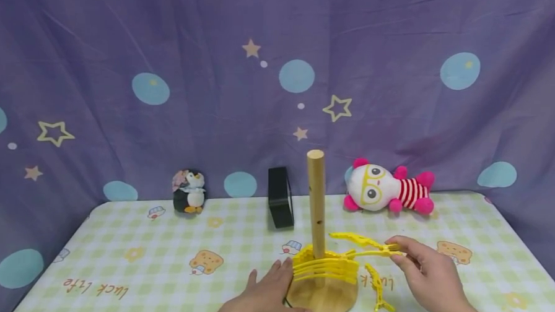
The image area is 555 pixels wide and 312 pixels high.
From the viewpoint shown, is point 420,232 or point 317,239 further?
point 420,232

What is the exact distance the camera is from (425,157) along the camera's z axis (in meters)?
0.691

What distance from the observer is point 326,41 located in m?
0.570

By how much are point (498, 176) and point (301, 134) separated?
0.466 m

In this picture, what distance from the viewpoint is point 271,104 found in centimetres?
65.3

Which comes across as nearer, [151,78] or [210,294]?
[210,294]

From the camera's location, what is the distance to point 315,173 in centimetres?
34.1

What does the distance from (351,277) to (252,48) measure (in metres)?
0.497

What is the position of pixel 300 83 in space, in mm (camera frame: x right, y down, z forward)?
(47, -164, 624)

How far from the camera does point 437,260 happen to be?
1.219 ft

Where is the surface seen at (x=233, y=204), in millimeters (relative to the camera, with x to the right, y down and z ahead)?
(-112, 137, 746)

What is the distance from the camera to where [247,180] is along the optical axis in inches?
29.82

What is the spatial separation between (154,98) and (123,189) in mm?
300

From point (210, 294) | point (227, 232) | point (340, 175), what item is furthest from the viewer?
point (340, 175)

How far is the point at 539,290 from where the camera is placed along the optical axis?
48.1 cm

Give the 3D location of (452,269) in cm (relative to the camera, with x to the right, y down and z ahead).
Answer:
(23.2, 16.7, 36.9)

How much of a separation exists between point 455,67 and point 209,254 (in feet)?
2.111

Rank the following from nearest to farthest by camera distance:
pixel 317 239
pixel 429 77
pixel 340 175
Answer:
pixel 317 239 → pixel 429 77 → pixel 340 175

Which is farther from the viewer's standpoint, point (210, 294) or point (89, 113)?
point (89, 113)

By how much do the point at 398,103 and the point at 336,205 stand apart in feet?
0.981

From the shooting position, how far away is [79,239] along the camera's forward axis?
0.683 m

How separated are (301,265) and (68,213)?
0.613m

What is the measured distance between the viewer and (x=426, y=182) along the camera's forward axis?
65.6 centimetres
